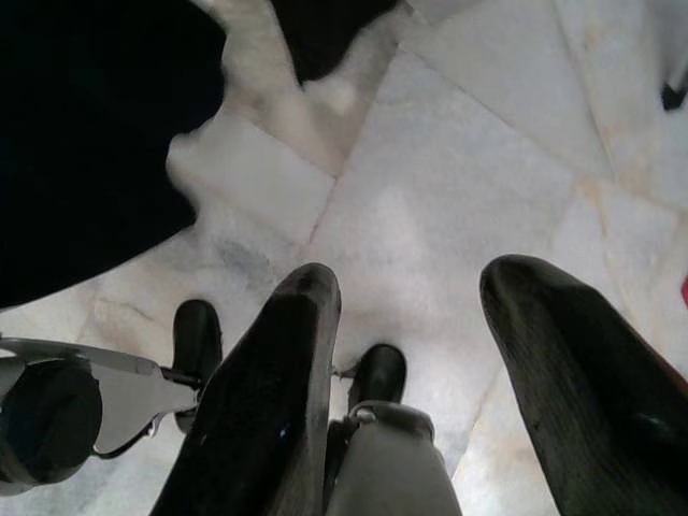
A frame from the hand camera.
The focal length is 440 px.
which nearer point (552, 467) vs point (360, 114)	point (552, 467)
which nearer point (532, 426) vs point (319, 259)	point (532, 426)
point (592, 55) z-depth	24.1 inches
